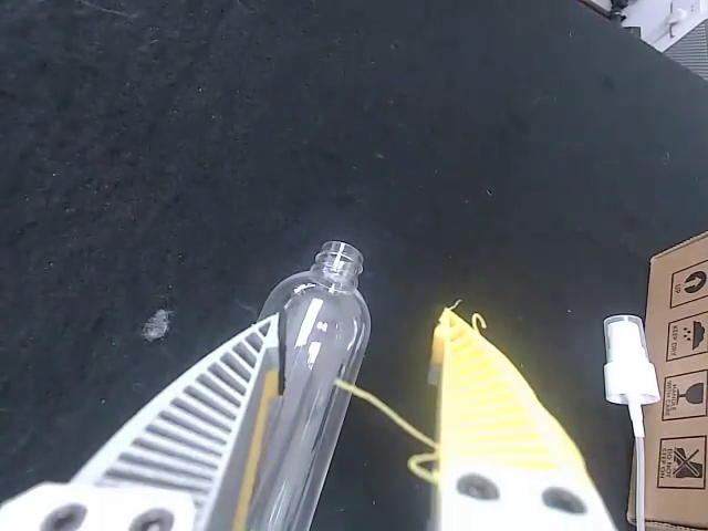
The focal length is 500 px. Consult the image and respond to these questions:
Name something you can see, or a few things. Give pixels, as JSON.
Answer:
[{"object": "bare bottle", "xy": [316, 376]}]

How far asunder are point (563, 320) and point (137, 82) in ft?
0.79

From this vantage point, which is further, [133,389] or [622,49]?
[622,49]

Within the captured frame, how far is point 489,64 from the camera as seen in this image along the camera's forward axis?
0.33 meters

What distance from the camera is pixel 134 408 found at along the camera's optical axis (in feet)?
0.60

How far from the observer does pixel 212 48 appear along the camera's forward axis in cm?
25.9

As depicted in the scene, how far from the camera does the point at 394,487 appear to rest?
201mm

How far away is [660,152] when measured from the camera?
0.34 m

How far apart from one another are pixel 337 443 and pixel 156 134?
0.510 feet

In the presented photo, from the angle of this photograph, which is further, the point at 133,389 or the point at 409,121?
the point at 409,121

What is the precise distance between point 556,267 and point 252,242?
164 millimetres

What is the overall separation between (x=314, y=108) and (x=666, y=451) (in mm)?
235

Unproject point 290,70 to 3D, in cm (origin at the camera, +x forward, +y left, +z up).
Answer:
(26.8, 2.7, 10.0)

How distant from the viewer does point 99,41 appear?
0.789 feet

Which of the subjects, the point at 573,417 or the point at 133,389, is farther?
the point at 573,417

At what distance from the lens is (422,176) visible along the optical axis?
0.878ft

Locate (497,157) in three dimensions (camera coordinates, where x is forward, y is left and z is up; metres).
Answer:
(0.292, -0.091, 0.058)

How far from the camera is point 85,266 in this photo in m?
0.20
